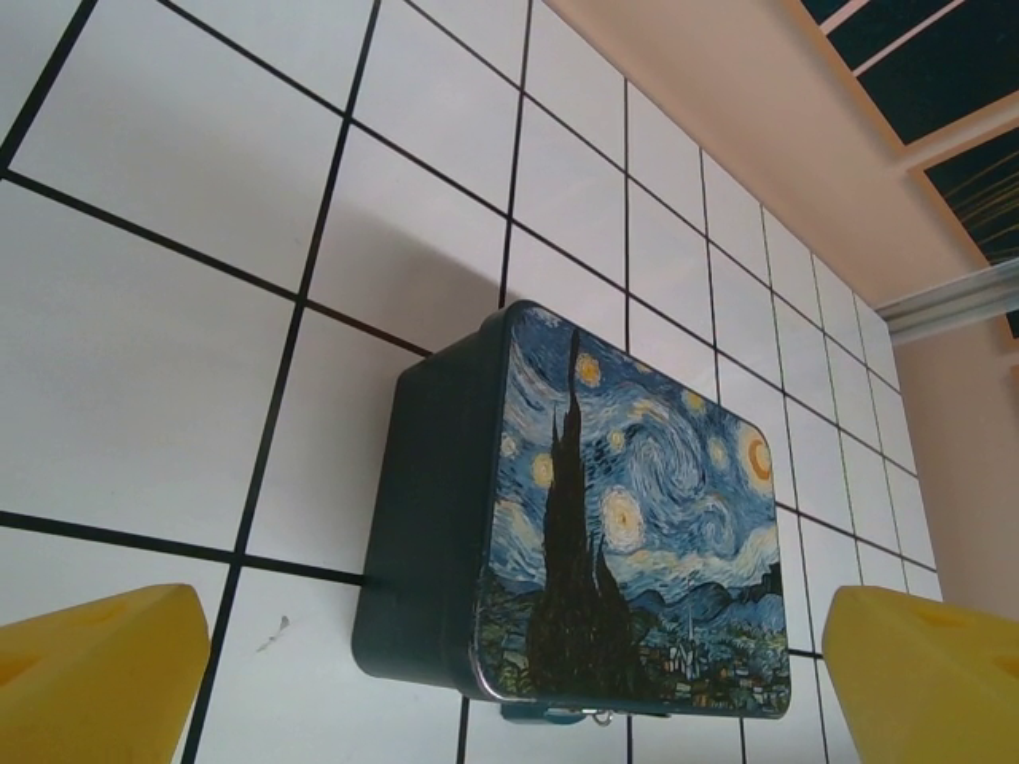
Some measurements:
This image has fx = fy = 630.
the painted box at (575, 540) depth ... 20.5 centimeters
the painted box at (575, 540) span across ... 12.9 centimeters
